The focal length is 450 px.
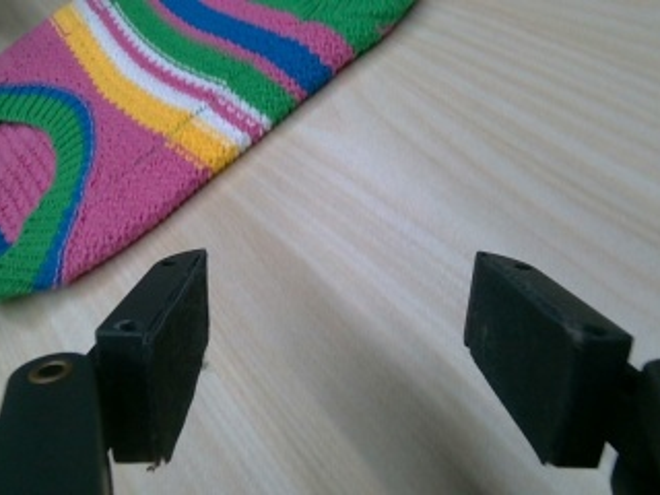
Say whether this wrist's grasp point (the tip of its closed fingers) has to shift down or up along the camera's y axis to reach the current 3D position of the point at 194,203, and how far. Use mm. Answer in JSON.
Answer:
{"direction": "up", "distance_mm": 24}

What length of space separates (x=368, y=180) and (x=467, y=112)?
4.5 centimetres

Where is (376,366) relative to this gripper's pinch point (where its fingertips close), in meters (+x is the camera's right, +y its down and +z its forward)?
(0.014, 0.029, 0.021)

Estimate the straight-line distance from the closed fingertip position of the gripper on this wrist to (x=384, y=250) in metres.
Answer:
0.041

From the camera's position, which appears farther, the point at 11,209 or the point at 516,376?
the point at 11,209

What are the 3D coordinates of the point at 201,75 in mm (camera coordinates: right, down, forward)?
(-57, -76, 192)

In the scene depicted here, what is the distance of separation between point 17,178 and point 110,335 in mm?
174

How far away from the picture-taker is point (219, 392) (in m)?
0.137

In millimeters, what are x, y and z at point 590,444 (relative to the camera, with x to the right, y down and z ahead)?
(40, 30, 72)

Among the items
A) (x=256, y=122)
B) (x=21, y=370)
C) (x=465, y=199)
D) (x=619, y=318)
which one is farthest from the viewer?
(x=256, y=122)

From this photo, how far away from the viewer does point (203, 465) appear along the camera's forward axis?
12.9 cm

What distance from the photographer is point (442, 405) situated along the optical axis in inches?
4.97

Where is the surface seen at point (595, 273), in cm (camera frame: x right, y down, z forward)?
(7.6, 0.7, 13.5)

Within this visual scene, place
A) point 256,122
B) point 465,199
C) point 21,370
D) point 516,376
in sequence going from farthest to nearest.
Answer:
point 256,122 → point 465,199 → point 516,376 → point 21,370

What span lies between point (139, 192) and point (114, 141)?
1.33 inches

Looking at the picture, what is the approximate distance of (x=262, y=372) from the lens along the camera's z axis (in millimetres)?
138

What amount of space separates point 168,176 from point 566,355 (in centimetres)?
14.7

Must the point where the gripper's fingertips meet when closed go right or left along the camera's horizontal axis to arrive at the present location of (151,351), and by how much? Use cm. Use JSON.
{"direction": "left", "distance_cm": 2.6}

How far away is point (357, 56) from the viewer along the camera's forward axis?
19.2cm

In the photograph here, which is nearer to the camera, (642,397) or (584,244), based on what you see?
(642,397)

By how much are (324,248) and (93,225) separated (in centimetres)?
8.8

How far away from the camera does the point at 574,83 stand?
6.56 inches

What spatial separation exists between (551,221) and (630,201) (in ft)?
0.077

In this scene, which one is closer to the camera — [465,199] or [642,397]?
[642,397]

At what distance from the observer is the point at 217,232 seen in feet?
0.539

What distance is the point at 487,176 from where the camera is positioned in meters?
0.156

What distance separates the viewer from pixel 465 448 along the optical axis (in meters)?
0.121
